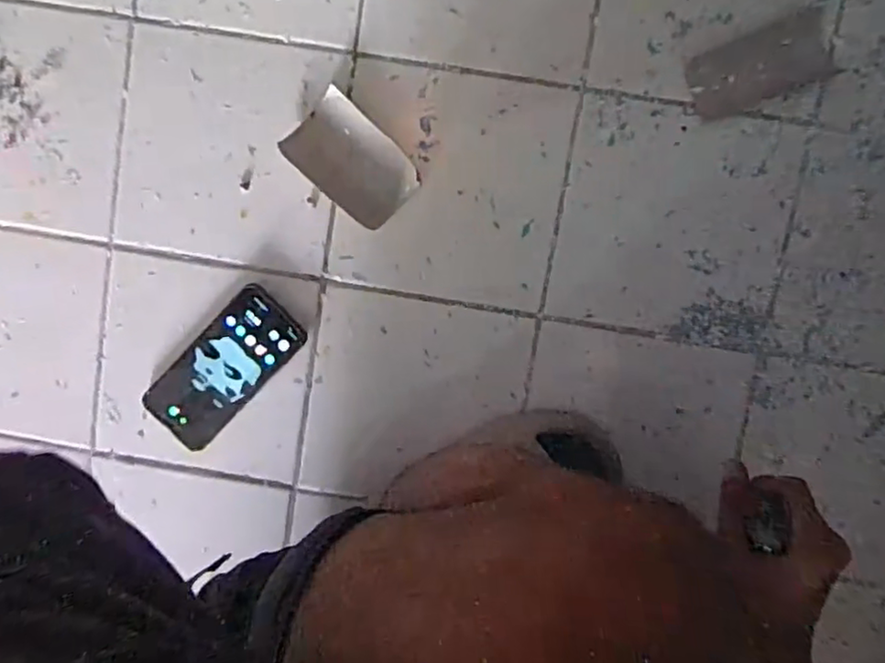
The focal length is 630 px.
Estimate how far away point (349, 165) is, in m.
0.542
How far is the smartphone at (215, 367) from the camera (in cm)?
57.8
